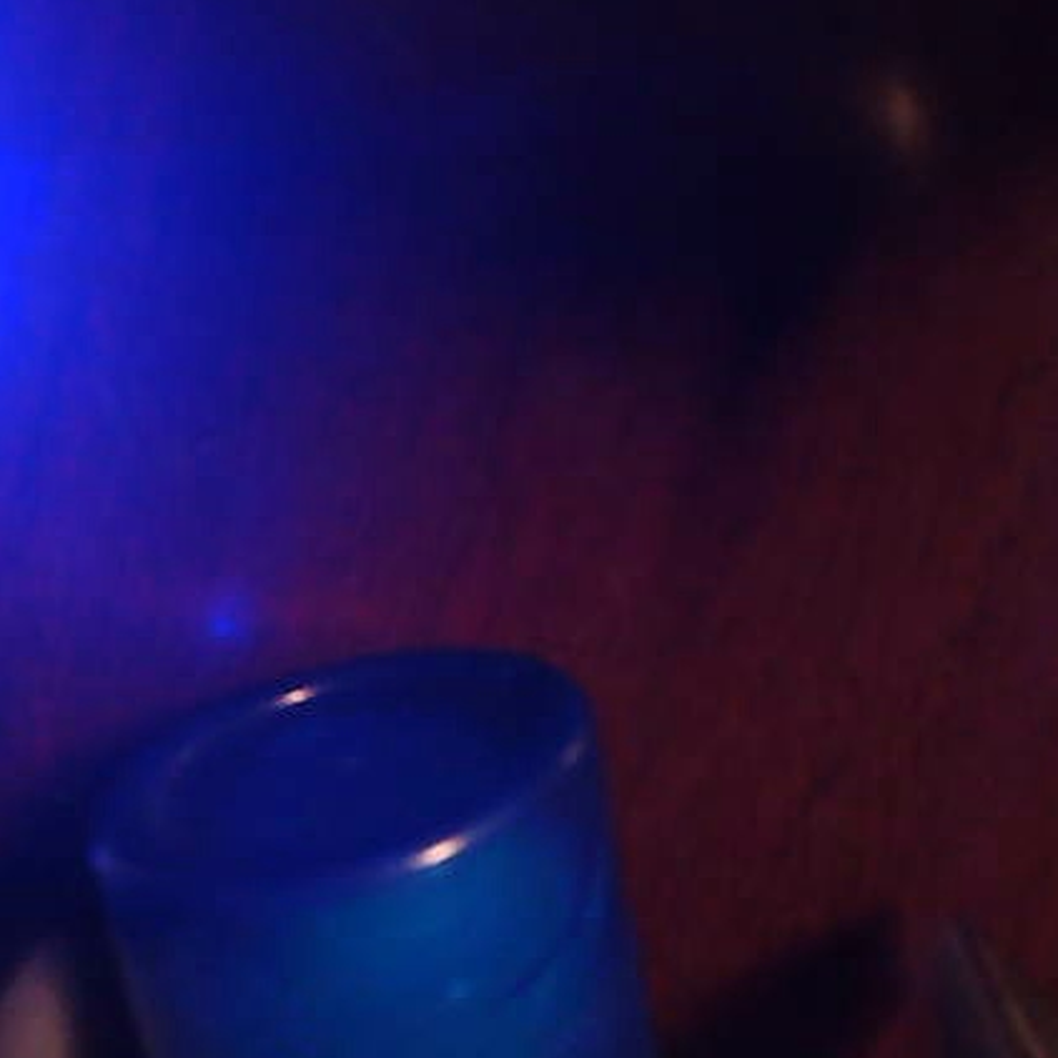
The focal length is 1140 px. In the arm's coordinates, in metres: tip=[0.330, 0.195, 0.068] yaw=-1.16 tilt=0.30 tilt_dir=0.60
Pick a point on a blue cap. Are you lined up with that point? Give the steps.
Blue cap: pixel (354, 866)
Spot straight below the gripper: (504, 936)
Offset right in the image ≈ -0.008 m
Offset up in the image ≈ 0.017 m
Image right, in the arm's axes = (cos(yaw), sin(yaw)) = (cos(-1.16), sin(-1.16)) = (0.399, -0.917)
Image up, in the arm's axes = (-sin(yaw), cos(yaw)) = (0.917, 0.399)
Move = offset right · image right + offset up · image up = -0.008 · (0.399, -0.917) + 0.017 · (0.917, 0.399) = (0.012, 0.014) m
Target = tip + move = (0.330, 0.195) + (0.012, 0.014) = (0.342, 0.209) m
Length of the move = √(0.012² + 0.014²) = 0.018 m
Lined up (within 0.02 m)? 0.018 < 0.02, so yes
